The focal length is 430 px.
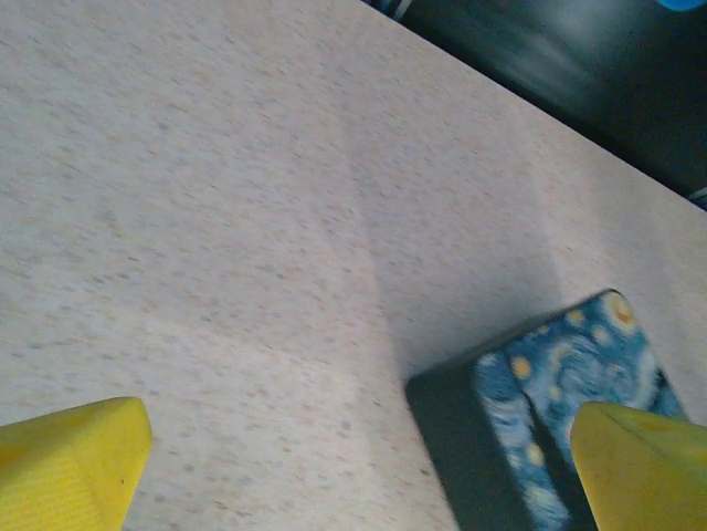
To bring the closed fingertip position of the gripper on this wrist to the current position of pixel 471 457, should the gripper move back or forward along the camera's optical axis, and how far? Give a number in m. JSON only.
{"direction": "forward", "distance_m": 0.157}

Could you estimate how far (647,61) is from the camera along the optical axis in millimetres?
467

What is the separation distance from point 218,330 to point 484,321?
21.3 cm

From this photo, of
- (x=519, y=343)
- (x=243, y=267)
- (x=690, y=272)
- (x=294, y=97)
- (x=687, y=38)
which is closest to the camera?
(x=519, y=343)

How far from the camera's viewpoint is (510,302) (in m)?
0.377

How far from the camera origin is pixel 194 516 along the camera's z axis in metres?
0.221

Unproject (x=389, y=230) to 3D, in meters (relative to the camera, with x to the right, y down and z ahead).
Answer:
(0.029, -0.027, 0.346)

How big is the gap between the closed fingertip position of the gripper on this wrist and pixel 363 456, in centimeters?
19.8

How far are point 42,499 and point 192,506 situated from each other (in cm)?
18.6

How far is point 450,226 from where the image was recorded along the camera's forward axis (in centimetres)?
37.8

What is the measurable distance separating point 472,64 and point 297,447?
0.461m

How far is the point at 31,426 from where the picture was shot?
0.076m

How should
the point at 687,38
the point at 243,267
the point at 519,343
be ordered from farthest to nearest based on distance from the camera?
the point at 687,38
the point at 243,267
the point at 519,343

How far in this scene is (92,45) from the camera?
29.2 centimetres

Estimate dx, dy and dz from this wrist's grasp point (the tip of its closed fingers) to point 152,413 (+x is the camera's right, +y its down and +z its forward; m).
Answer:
(-0.109, 0.045, 0.137)

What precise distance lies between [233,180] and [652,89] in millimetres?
493

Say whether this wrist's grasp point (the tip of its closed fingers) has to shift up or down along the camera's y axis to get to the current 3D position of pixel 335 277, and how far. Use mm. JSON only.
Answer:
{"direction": "up", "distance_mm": 26}

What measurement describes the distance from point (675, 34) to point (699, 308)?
0.311m

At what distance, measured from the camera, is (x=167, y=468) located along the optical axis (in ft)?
0.733

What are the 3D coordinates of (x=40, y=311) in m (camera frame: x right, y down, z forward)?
(-0.165, 0.024, 0.224)

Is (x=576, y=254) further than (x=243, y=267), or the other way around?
(x=576, y=254)

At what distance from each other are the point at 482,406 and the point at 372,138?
241mm

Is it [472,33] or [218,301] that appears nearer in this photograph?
[218,301]

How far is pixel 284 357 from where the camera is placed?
272 mm

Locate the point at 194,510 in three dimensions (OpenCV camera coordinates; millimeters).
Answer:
(-83, 128, 222)

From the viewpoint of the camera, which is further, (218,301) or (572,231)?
(572,231)

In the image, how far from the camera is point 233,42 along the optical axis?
1.140 feet
